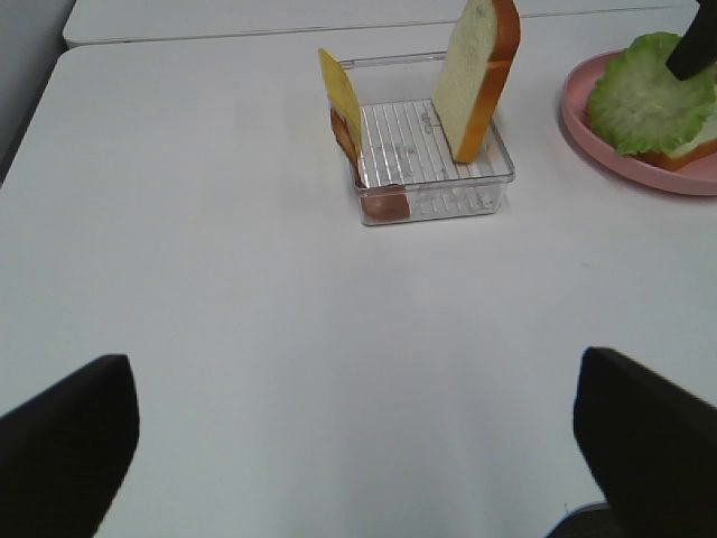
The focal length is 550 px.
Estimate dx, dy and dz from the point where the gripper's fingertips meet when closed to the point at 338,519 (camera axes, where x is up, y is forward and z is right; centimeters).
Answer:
(-13.1, 20.8, -1.0)

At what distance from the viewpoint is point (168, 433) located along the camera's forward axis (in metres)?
0.36

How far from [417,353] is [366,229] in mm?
126

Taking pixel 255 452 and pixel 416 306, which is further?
pixel 416 306

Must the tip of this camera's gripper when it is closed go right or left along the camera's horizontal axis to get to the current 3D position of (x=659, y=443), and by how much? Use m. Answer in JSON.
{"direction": "right", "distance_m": 0.051}

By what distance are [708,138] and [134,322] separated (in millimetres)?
519

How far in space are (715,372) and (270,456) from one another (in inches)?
12.21

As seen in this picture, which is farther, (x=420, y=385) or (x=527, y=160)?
(x=527, y=160)

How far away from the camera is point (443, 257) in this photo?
458 millimetres

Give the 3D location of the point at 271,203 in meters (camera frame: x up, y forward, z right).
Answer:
(0.037, 0.501, -0.077)

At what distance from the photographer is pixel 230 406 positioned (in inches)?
14.79

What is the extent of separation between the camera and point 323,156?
0.54 metres

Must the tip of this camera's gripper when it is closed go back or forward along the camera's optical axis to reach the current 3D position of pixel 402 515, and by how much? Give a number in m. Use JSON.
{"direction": "forward", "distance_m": 0.210}

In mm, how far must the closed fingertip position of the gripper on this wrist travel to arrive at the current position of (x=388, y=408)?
265

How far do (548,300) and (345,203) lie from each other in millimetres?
191

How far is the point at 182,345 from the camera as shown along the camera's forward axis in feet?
1.33

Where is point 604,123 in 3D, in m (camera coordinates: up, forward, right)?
(0.115, 0.531, 0.236)

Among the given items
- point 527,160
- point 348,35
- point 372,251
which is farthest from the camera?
point 348,35

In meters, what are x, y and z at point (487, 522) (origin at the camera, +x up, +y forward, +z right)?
(-0.163, 0.327, 0.077)

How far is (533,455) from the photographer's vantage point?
13.88 inches

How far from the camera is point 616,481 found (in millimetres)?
106

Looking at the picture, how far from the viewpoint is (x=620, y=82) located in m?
0.52

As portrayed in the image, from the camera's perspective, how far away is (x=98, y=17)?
0.71 m

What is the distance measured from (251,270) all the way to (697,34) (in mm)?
403

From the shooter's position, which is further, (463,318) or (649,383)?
(463,318)

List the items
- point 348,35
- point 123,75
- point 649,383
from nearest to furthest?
1. point 649,383
2. point 123,75
3. point 348,35

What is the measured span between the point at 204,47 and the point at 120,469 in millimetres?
638
